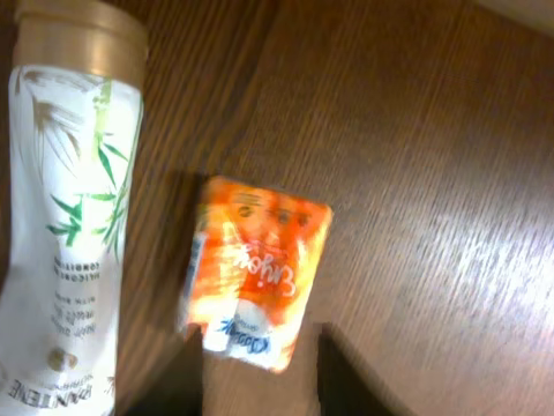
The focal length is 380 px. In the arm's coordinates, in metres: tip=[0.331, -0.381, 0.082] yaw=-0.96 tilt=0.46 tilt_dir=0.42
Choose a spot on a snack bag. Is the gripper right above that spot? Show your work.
Snack bag: pixel (261, 227)
Going straight down, the gripper lands at: (240, 293)
Gap right in the image ~ 0.009 m
Gap up in the image ~ 0.028 m
Image right, in the arm's axes = (cos(yaw), sin(yaw)) = (cos(-0.96), sin(-0.96)) = (0.574, -0.819)
Image up, in the arm's axes = (-sin(yaw), cos(yaw)) = (0.819, 0.574)
Move = gap right * image right + gap up * image up = 0.009 * (0.574, -0.819) + 0.028 * (0.819, 0.574) = (0.028, 0.009) m
Target = tip + move = (0.331, -0.381) + (0.028, 0.009) = (0.359, -0.372) m
Length of the move = sqrt(0.028**2 + 0.009**2) = 0.029 m
Lined up (within 0.02 m)? 0.029 >= 0.02, so no
